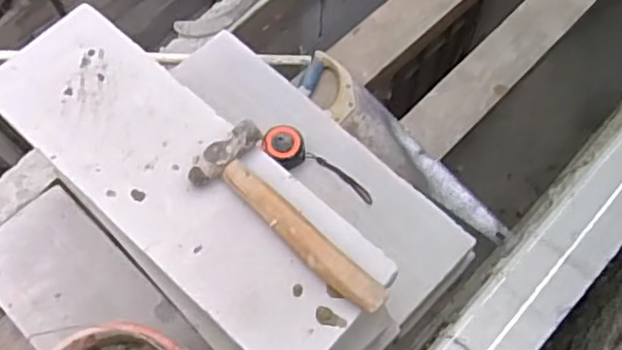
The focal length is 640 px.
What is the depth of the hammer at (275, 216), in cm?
77.4
